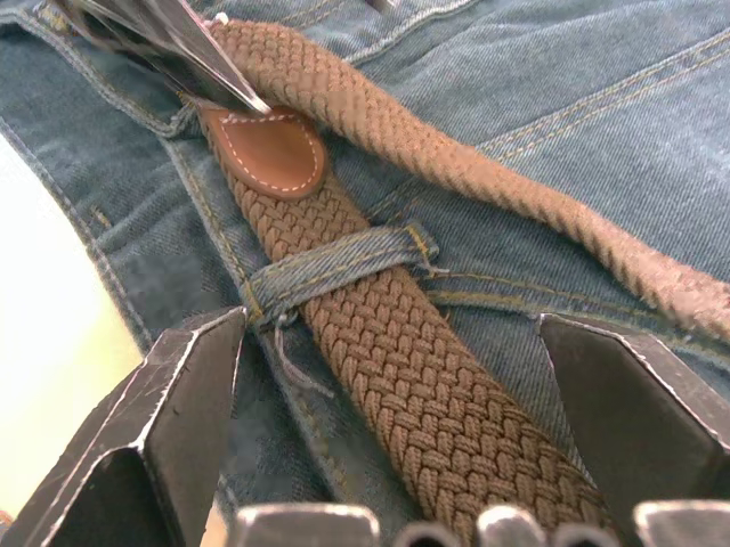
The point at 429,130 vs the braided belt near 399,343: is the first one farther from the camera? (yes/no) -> yes
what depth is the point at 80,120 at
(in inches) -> The distance from the camera to the point at 80,120 is 6.5 in.
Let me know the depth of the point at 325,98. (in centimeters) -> Seen from the camera, the point at 325,98 lies at a depth of 12.9 cm.
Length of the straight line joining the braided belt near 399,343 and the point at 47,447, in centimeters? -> The segment joining the braided belt near 399,343 and the point at 47,447 has a length of 9.4 cm.
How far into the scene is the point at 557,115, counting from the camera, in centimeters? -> Along the camera's viewing axis, the point at 557,115 is 15.0 cm out.
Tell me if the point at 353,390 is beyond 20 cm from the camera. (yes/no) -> no
